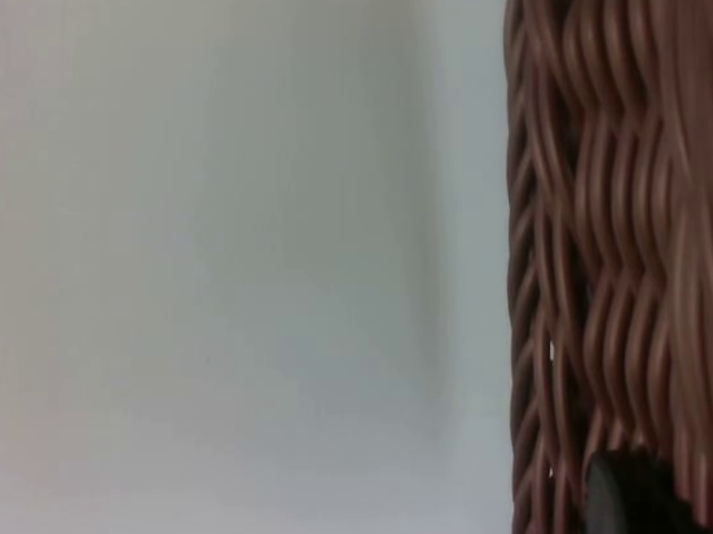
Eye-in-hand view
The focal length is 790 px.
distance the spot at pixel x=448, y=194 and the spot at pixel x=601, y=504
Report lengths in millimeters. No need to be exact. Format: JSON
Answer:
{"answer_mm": 266}
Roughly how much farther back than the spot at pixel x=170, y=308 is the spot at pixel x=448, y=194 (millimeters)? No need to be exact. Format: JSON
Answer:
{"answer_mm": 66}
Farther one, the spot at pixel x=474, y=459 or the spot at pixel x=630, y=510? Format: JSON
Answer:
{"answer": "spot at pixel x=474, y=459"}
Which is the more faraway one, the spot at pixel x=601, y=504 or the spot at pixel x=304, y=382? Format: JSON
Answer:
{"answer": "spot at pixel x=304, y=382"}
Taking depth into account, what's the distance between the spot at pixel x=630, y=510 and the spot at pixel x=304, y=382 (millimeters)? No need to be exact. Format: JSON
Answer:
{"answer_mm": 231}
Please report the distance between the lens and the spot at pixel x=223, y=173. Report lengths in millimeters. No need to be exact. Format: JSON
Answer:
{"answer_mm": 326}
